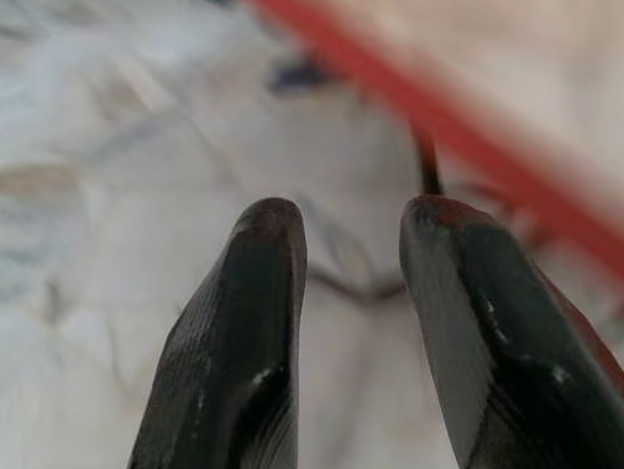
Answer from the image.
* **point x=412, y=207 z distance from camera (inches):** 4
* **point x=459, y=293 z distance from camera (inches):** 3
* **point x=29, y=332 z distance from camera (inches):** 32
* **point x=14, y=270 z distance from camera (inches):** 34
